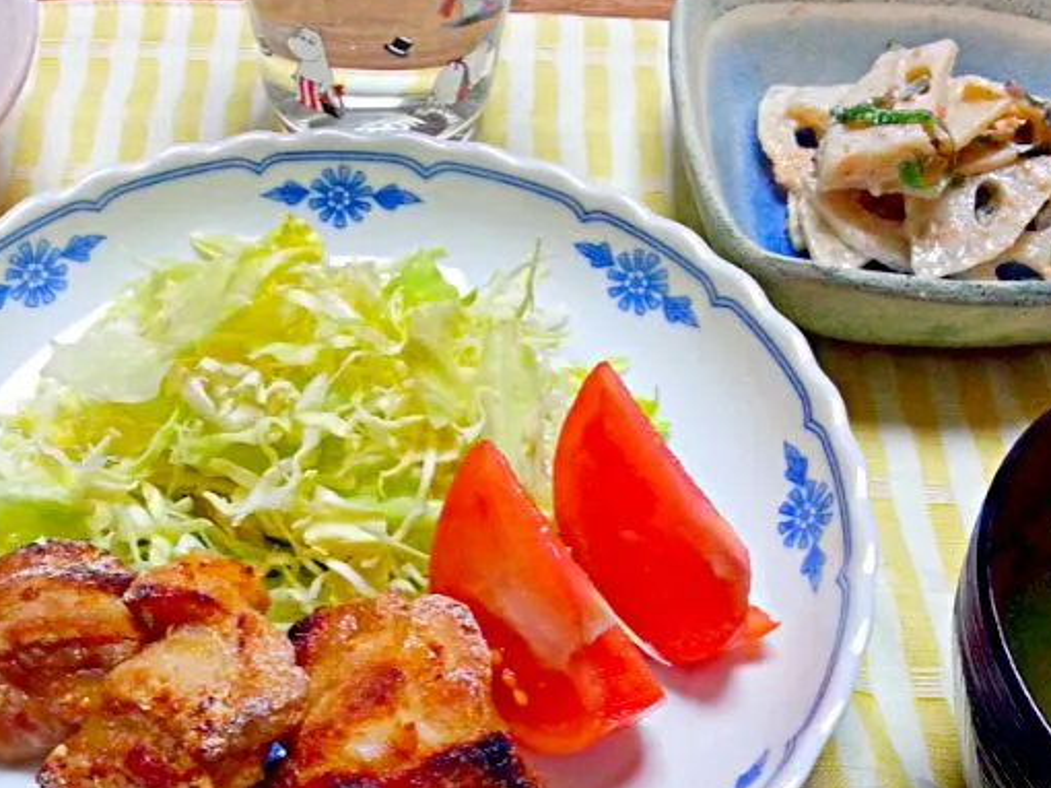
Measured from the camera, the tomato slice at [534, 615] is 392 millimetres away.
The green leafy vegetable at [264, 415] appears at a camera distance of 443 millimetres.
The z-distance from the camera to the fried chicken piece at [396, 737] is 368 millimetres.
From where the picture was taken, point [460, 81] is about 522 millimetres away.
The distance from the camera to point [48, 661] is 382 millimetres.
